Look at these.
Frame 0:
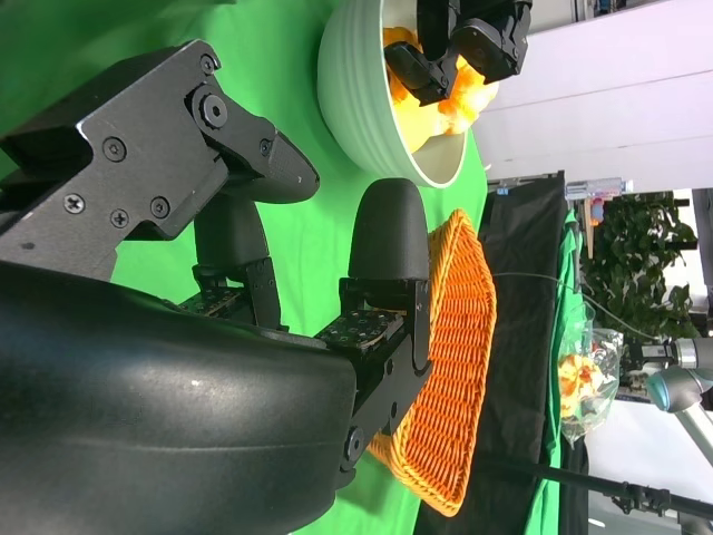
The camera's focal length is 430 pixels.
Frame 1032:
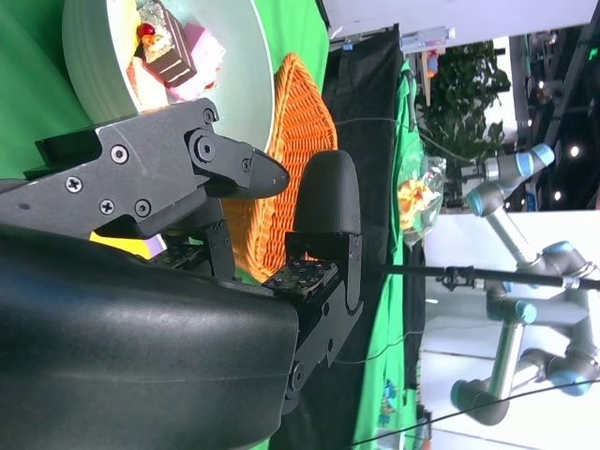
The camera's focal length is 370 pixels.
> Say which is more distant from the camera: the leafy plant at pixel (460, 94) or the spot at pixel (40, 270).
The leafy plant at pixel (460, 94) lies farther out.
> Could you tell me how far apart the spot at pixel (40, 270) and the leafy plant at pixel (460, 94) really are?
I get 17.0 feet.
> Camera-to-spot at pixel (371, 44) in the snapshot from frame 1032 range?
4.0 feet.
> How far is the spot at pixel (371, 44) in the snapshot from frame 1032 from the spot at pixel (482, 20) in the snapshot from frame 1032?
Approximately 5.8 feet.
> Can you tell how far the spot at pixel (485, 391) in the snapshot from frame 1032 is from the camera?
4.2 feet.
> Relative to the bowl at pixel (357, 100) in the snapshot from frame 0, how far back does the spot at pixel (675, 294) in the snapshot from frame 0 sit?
Around 12.6 feet, I think.
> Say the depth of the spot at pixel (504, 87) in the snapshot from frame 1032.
The camera is 14.8 feet from the spot at pixel (504, 87) in the snapshot from frame 1032.
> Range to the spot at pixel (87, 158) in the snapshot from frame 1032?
I'd say 0.3 feet.
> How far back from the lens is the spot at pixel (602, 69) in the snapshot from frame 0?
The depth is 7.2 feet.
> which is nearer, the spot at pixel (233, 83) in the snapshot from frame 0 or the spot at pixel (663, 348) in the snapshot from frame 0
The spot at pixel (233, 83) in the snapshot from frame 0 sits closer.
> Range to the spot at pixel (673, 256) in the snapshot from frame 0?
It's about 14.3 feet away.
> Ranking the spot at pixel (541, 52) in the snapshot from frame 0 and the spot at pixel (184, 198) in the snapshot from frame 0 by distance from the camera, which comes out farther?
Looks like the spot at pixel (541, 52) in the snapshot from frame 0.
